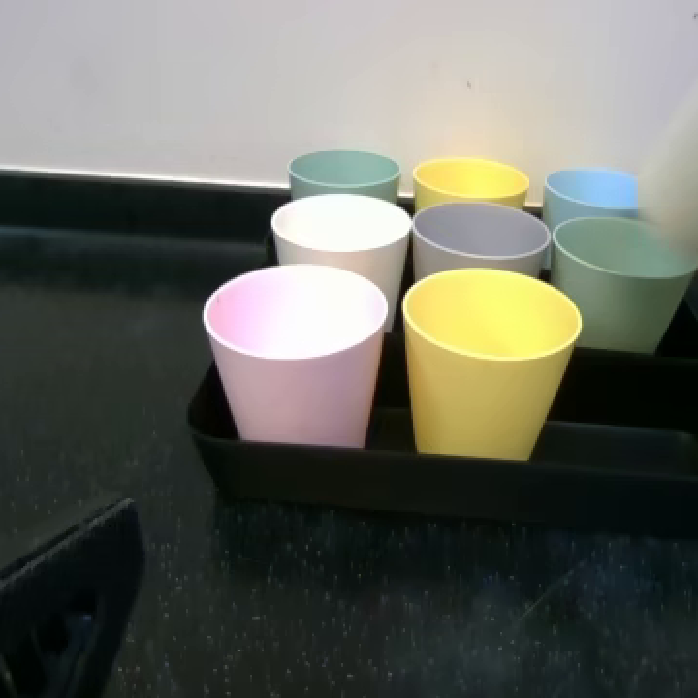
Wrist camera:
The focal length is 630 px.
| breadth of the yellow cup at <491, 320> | 6.4cm |
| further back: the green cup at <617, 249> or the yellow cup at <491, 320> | the green cup |
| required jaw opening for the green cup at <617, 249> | 7.0cm |
